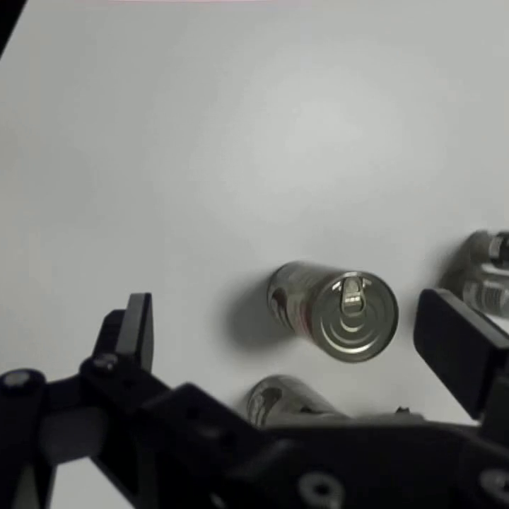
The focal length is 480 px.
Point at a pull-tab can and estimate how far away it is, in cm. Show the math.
Position in the image: (354, 319)
Edge pixels: (324, 351), (338, 269)
Size in the image = sqrt((338 - 324)^2 + (351 - 269)^2) = 83 px
Real size ≈ 6.6 cm
Depth = focal length * real size / size in the image = 480 * 6.6 / 83 = 38.2 cm
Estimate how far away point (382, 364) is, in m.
0.510
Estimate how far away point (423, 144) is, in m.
0.500
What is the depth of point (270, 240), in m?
0.477
